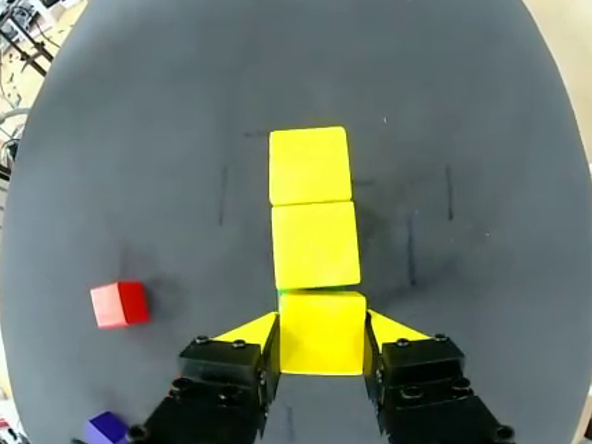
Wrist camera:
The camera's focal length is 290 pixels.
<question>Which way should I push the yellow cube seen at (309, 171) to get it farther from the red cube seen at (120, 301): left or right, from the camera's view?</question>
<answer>right</answer>
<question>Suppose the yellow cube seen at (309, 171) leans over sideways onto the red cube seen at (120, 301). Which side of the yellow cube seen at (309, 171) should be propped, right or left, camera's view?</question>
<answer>left</answer>
